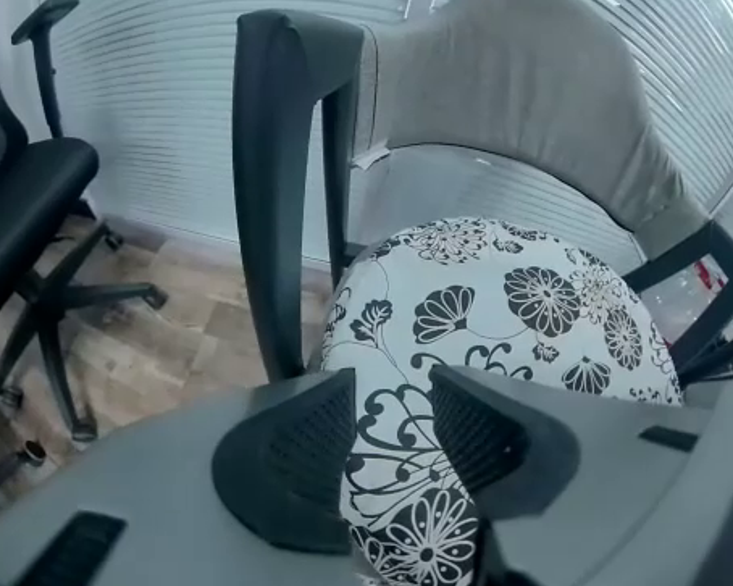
Can you measure the surface at (496, 84) to the surface at (239, 383)? Answer in a sentence.
Between the surface at (496, 84) and the surface at (239, 383), the distance is 74.7 cm.

How far away does the surface at (189, 68) sit from the point where this was shot? Answer in a sentence.
The scene depth at the surface at (189, 68) is 31.3 cm.

Judging from the image, how far is the surface at (189, 68) from the surface at (360, 63)? Answer in a sentence.
Taking depth into account, the surface at (189, 68) and the surface at (360, 63) are 50.9 cm apart.

